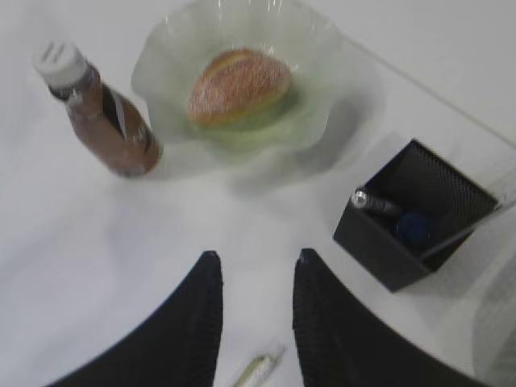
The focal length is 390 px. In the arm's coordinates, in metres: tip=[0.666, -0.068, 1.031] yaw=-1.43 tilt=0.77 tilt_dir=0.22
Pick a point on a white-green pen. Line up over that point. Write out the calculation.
White-green pen: pixel (258, 370)
Going straight down, the gripper lands at: (272, 297)
Offset right in the picture ≈ -0.012 m
Offset up in the picture ≈ -0.057 m
Picture right, in the arm's axes = (cos(yaw), sin(yaw)) = (cos(-1.43), sin(-1.43)) = (0.140, -0.990)
Picture up, in the arm's axes = (-sin(yaw), cos(yaw)) = (0.990, 0.140)
Move = offset right · picture right + offset up · picture up = -0.012 · (0.140, -0.990) + (-0.057) · (0.990, 0.140) = (-0.058, 0.004) m
New position = tip + move = (0.666, -0.068) + (-0.058, 0.004) = (0.608, -0.064) m
Distance to move = √((-0.058)² + 0.004²) = 0.058 m
Lined up before the move (within 0.02 m)? 0.058 ≥ 0.02, so no
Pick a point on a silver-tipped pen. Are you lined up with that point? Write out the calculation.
Silver-tipped pen: pixel (375, 202)
Going straight down, the gripper lands at: (272, 297)
Offset right in the picture ≈ 0.076 m
Offset up in the picture ≈ 0.058 m
Picture right, in the arm's axes = (cos(yaw), sin(yaw)) = (cos(-1.43), sin(-1.43)) = (0.140, -0.990)
Picture up, in the arm's axes = (-sin(yaw), cos(yaw)) = (0.990, 0.140)
Move = offset right · picture right + offset up · picture up = 0.076 · (0.140, -0.990) + 0.058 · (0.990, 0.140) = (0.068, -0.067) m
New position = tip + move = (0.666, -0.068) + (0.068, -0.067) = (0.734, -0.135) m
Distance to move = √(0.068² + (-0.067)²) = 0.095 m
Lined up (within 0.02 m)? 0.095 ≥ 0.02, so no
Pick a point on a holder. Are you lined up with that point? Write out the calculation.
Holder: pixel (415, 213)
Going straight down, the gripper lands at: (272, 297)
Offset right in the picture ≈ 0.129 m
Offset up in the picture ≈ 0.069 m
Picture right, in the arm's axes = (cos(yaw), sin(yaw)) = (cos(-1.43), sin(-1.43)) = (0.140, -0.990)
Picture up, in the arm's axes = (-sin(yaw), cos(yaw)) = (0.990, 0.140)
Move = offset right · picture right + offset up · picture up = 0.129 · (0.140, -0.990) + 0.069 · (0.990, 0.140) = (0.086, -0.118) m
New position = tip + move = (0.666, -0.068) + (0.086, -0.118) = (0.752, -0.186) m
Distance to move = √(0.086² + (-0.118)²) = 0.146 m
Lined up (within 0.02 m)? 0.146 ≥ 0.02, so no
